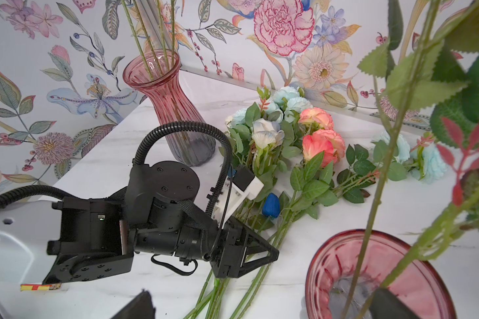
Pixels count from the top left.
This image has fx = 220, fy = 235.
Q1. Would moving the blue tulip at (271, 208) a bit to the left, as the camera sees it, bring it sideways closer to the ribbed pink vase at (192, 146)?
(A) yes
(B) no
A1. A

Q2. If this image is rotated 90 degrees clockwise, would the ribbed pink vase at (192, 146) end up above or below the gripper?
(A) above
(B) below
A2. A

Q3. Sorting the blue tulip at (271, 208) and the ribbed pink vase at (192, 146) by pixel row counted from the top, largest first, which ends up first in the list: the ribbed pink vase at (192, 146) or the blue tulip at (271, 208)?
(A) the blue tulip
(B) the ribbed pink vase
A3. A

